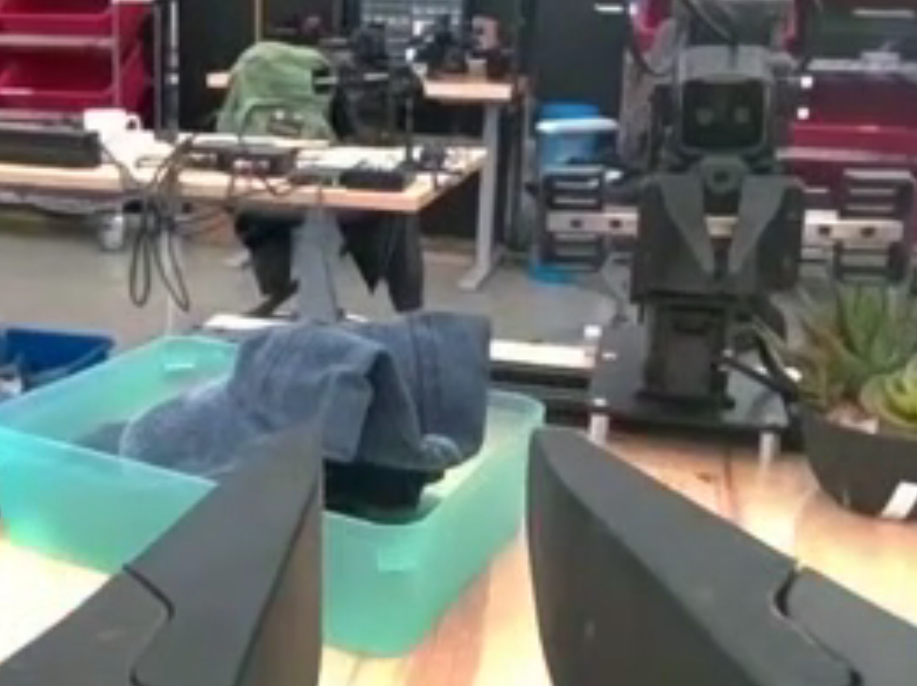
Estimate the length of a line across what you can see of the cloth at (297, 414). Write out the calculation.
True size: about 17.8 cm
Endpoints: (145, 414), (484, 414)
Size in the image = 484 - 145 = 339 px
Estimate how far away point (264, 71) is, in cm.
312.8
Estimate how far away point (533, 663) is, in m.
0.51
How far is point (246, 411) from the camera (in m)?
0.57
